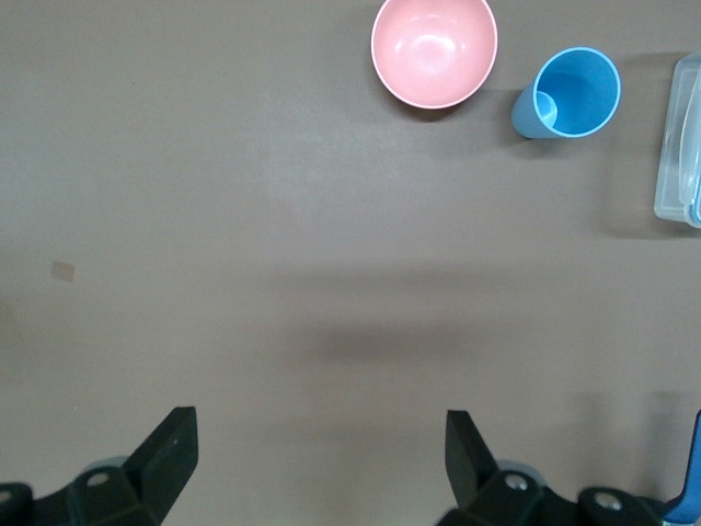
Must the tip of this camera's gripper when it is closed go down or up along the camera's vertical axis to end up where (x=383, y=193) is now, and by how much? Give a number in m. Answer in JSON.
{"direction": "up", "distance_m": 0.149}

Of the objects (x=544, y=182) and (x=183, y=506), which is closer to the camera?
(x=544, y=182)

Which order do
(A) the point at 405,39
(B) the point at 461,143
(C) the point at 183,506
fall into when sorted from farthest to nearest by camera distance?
(C) the point at 183,506, (B) the point at 461,143, (A) the point at 405,39

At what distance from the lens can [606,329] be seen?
54.7cm

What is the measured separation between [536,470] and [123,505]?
0.62m

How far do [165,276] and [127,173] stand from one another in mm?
139

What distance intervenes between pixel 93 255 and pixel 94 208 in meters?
0.06

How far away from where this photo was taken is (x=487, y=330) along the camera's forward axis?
0.55m

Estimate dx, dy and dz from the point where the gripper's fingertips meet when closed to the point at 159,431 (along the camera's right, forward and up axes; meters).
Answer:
(-0.049, -0.034, 0.008)

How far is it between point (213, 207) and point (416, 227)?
26.0cm

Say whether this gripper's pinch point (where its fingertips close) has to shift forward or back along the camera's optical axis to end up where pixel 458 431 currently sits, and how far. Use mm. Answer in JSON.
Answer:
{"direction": "back", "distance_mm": 32}

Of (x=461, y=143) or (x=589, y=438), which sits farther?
(x=589, y=438)

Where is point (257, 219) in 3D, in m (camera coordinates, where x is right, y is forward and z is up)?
(-0.121, 0.539, 0.057)

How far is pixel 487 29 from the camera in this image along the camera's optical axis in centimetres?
45.5

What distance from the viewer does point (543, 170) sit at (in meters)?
0.52

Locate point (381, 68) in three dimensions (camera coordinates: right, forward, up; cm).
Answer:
(3.2, 47.2, 21.9)

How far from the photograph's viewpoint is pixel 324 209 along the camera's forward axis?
1.753ft

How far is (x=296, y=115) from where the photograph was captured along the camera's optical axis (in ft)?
1.70

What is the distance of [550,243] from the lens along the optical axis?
0.53m

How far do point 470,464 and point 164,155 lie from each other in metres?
0.53

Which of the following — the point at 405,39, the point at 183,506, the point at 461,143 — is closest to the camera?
the point at 405,39

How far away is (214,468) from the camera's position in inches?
23.41

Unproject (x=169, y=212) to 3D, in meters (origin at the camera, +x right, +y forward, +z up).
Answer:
(-0.236, 0.541, 0.067)

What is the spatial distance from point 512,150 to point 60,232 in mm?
586

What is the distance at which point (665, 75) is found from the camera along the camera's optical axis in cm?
49.9

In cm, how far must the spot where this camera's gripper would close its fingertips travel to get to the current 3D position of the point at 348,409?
43.3

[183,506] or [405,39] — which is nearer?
[405,39]
